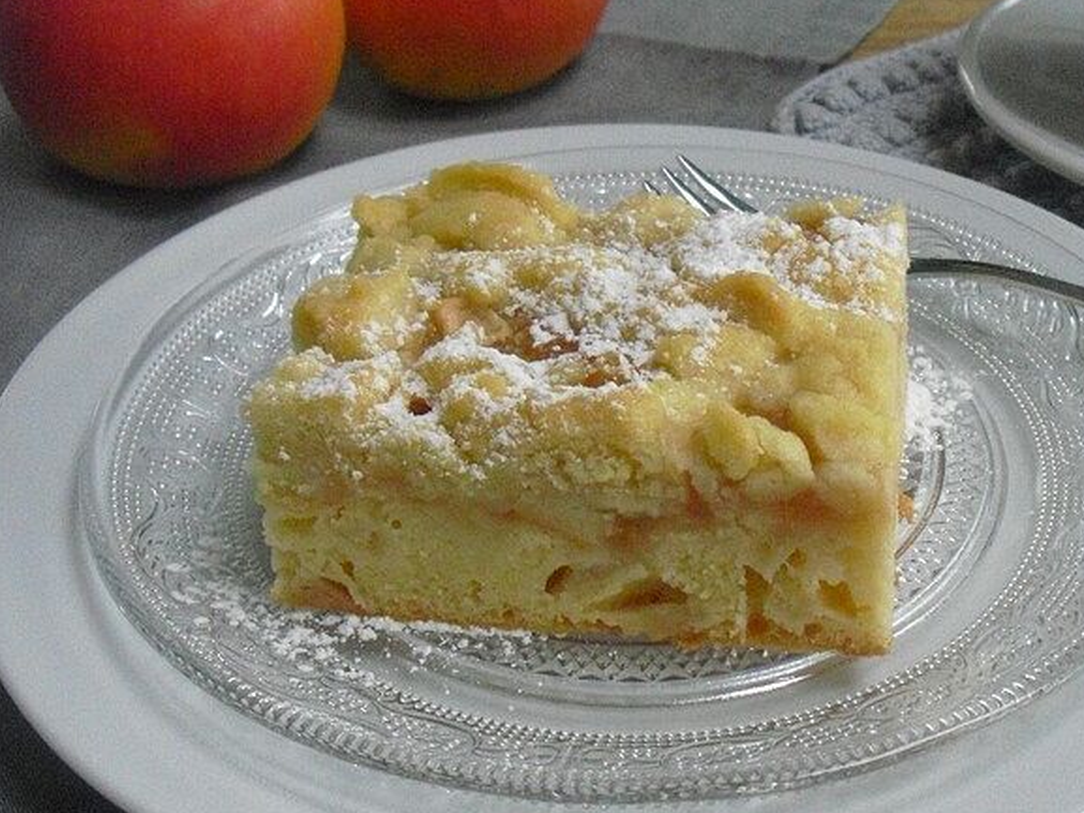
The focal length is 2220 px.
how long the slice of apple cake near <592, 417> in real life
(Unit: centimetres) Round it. 11 centimetres
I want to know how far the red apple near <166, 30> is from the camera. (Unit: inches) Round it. 19 inches
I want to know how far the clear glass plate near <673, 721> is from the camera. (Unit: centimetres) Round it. 35 centimetres
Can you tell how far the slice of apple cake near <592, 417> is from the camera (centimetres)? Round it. 35 centimetres
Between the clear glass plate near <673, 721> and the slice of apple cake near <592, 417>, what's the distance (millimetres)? 50 millimetres
